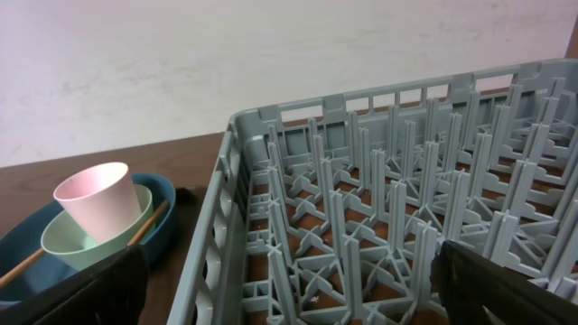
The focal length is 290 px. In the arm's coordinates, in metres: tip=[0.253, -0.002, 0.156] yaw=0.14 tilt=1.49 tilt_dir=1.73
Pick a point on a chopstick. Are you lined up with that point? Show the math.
Chopstick: at (152, 219)
Spot straight below the gripper: below the image
Error right in the image ≈ -0.178 m
Error up in the image ≈ 0.190 m
Image right, in the arm's axes = (cos(yaw), sin(yaw)) = (cos(0.14), sin(0.14)) = (0.990, 0.140)
Image up, in the arm's axes = (-sin(yaw), cos(yaw)) = (-0.140, 0.990)
Move = error right · image right + error up · image up = -0.178 · (0.990, 0.140) + 0.190 · (-0.140, 0.990) = (-0.203, 0.163) m
Goal = tip + move = (0.253, -0.002) + (-0.203, 0.163) = (0.050, 0.161) m
Length of the move = √((-0.203)² + 0.163²) = 0.260 m
Lined up (within 0.02 m)? 0.260 ≥ 0.02, so no
